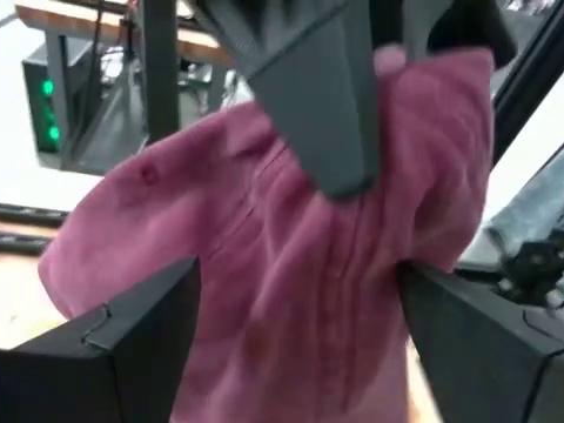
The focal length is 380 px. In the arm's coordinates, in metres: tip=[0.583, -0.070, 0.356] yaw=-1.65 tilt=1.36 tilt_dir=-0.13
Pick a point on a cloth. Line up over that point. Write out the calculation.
Cloth: at (296, 358)
Where the gripper would land: (301, 281)
Error right in the image ≈ 0.002 m
Error up in the image ≈ -0.015 m
Image right, in the arm's axes = (cos(yaw), sin(yaw)) = (cos(-1.65), sin(-1.65)) = (-0.079, -0.997)
Image up, in the arm's axes = (-sin(yaw), cos(yaw)) = (0.997, -0.079)
Move = error right * image right + error up * image up = 0.002 * (-0.079, -0.997) + (-0.015) * (0.997, -0.079) = (-0.015, -0.001) m
Target = tip + move = (0.583, -0.070) + (-0.015, -0.001) = (0.568, -0.071) m
Distance to move = sqrt((-0.015)^2 + (-0.001)^2) = 0.015 m
Lined up before moving (within 0.02 m)? 0.015 < 0.02, so yes
